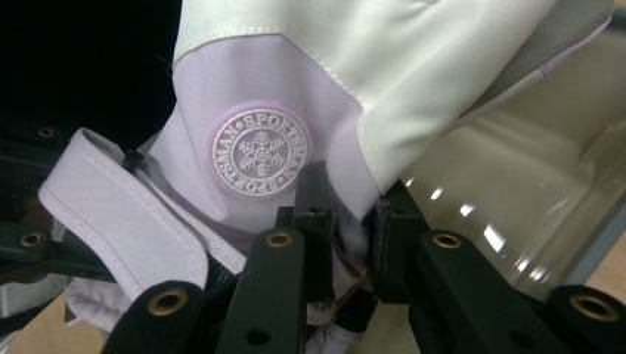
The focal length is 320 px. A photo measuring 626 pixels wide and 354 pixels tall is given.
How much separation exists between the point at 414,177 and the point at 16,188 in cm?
21.5

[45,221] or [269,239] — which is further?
[45,221]

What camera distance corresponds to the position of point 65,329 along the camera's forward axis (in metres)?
0.243

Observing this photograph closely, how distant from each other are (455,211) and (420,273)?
0.501ft

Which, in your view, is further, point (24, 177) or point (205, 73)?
point (24, 177)

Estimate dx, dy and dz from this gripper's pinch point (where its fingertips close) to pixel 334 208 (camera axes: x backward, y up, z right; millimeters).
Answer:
(21, -3, -3)

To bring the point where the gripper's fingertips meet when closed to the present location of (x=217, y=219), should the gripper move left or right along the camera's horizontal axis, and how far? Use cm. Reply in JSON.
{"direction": "left", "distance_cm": 3.7}

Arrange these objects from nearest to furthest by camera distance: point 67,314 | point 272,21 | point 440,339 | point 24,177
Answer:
point 440,339 → point 272,21 → point 24,177 → point 67,314

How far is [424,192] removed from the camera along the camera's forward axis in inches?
8.71

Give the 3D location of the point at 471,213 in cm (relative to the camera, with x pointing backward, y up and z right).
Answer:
(-20.6, -2.4, 10.2)

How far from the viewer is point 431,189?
221 millimetres

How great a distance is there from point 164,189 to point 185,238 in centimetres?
1.7

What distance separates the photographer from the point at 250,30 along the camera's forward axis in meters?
0.085

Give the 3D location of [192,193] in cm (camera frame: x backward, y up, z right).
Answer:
(-9.6, -0.5, -3.6)

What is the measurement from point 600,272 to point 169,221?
0.710 ft

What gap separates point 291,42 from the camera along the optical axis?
0.087m

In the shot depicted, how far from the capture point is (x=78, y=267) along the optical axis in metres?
0.115

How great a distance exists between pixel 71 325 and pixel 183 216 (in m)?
0.233

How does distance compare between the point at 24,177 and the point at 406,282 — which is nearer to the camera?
the point at 406,282

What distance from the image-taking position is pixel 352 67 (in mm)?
87

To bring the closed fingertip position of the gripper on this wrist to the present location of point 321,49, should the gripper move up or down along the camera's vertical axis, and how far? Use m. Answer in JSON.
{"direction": "up", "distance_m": 0.041}

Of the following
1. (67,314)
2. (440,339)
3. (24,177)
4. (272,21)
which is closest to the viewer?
(440,339)

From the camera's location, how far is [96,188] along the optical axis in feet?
0.362

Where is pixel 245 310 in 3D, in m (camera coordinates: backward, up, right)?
(-0.051, -0.022, -0.011)

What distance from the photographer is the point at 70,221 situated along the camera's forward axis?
108 millimetres

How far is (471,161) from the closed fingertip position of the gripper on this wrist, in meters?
0.151

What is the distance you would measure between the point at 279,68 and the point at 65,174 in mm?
85
